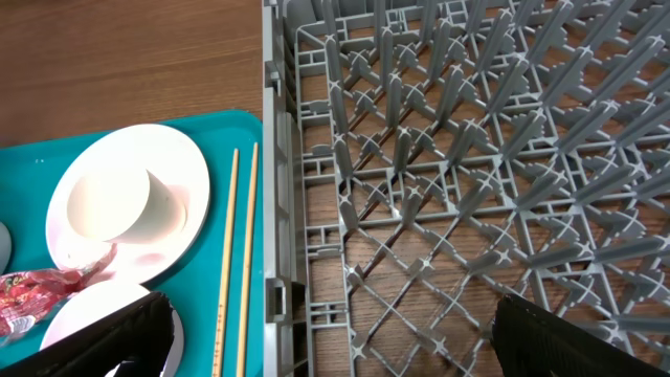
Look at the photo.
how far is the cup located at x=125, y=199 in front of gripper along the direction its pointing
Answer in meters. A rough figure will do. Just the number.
0.18
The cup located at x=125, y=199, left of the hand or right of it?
left
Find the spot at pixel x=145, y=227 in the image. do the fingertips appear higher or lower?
Lower
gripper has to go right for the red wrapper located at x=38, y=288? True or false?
False
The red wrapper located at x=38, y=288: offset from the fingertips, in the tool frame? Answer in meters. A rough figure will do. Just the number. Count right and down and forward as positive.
[-0.29, 0.16, 0.19]
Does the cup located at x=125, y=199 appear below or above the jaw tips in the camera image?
Above
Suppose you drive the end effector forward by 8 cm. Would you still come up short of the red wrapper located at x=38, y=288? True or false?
True
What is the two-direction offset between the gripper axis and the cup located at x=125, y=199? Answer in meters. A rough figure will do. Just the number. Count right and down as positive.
[-0.18, 0.06]
